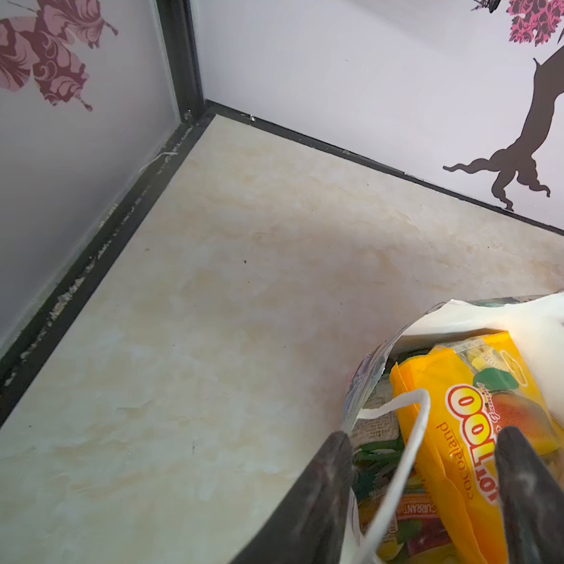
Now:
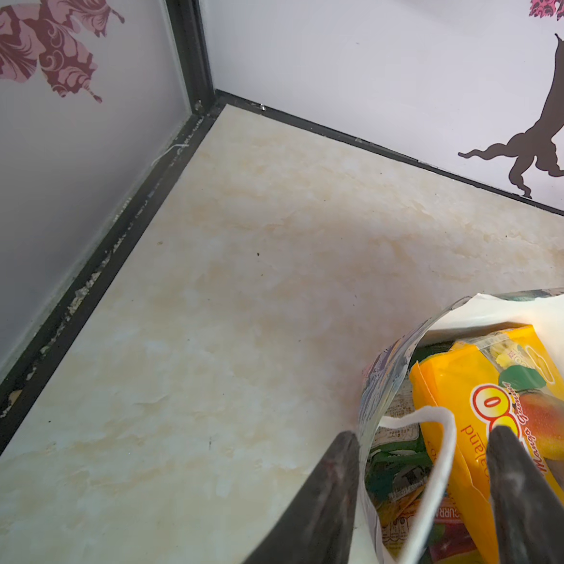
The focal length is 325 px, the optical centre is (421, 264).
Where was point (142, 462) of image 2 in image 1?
[124, 467]
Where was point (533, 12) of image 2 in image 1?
[513, 38]
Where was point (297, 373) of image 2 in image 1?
[282, 378]
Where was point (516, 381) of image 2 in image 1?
[490, 383]
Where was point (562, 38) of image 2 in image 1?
[540, 62]
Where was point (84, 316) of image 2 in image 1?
[67, 321]
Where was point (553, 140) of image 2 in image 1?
[533, 156]
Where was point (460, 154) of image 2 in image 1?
[445, 168]
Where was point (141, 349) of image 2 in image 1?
[125, 354]
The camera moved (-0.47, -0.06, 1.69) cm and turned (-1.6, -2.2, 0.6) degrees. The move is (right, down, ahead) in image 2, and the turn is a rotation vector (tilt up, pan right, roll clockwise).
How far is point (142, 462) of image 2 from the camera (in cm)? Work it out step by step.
In image 1: (124, 467)
Lens distortion: small, but non-square pixels can throw off triangulation
Depth ≈ 29.1 cm
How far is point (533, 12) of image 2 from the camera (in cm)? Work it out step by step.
In image 1: (513, 38)
Lens distortion: small, but non-square pixels can throw off triangulation
Depth ≈ 46.9 cm
